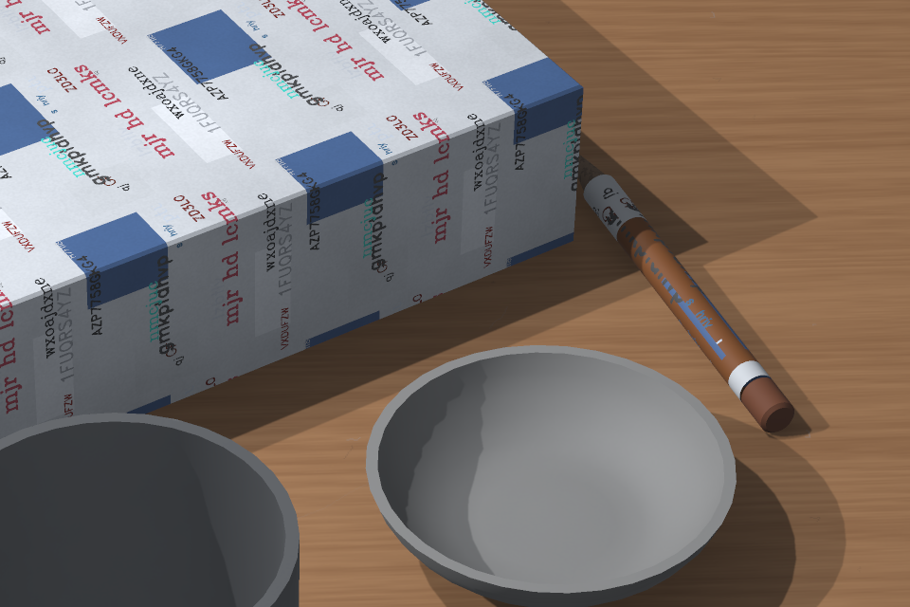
distance from the pen @ <685, 300> to the point at <477, 113>:
3in
distance from camera to the pen @ <685, 300>:
40in
lens-to-point at <477, 113> distance:
40in
